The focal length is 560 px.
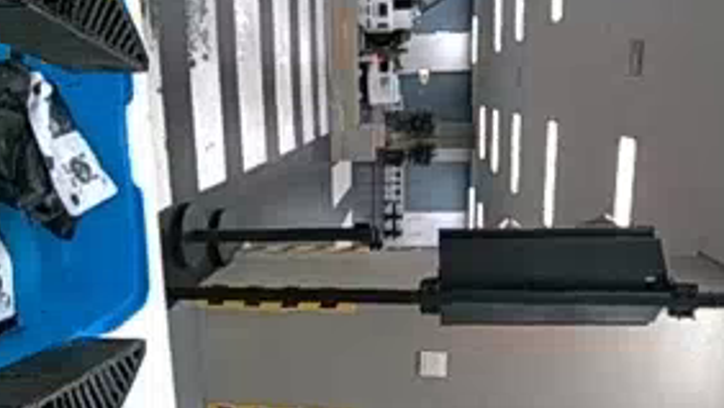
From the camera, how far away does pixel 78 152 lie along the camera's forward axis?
47.3 centimetres

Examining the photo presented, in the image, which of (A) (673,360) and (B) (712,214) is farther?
(B) (712,214)

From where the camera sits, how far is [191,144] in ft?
8.82

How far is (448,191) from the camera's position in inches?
445.16

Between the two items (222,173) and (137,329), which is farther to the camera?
(222,173)

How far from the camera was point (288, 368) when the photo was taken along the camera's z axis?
2727 millimetres

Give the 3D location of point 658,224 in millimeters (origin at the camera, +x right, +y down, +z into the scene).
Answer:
(1987, 138, 3796)

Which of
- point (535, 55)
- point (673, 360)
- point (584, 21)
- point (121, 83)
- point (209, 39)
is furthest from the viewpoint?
point (535, 55)

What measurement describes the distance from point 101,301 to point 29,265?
7.0 centimetres

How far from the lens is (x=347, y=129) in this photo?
7.66 metres

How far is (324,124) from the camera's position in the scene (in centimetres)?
641.9

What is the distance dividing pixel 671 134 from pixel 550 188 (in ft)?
9.52

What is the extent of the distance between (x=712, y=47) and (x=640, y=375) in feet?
6.16

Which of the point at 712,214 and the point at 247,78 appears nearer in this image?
the point at 712,214

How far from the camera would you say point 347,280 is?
2.80 m

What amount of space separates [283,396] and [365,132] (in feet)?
17.62

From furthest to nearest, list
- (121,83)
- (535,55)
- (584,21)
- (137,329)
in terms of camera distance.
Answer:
(535,55), (584,21), (137,329), (121,83)

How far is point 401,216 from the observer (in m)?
11.44

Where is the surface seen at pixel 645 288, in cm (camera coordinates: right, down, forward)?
(89.4, 26.8, 178.4)

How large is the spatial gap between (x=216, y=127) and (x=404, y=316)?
1.44 m

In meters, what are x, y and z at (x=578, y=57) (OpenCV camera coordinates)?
(2.170, -1.472, 5.654)

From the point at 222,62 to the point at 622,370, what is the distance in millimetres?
2563

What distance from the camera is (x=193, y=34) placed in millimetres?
2699
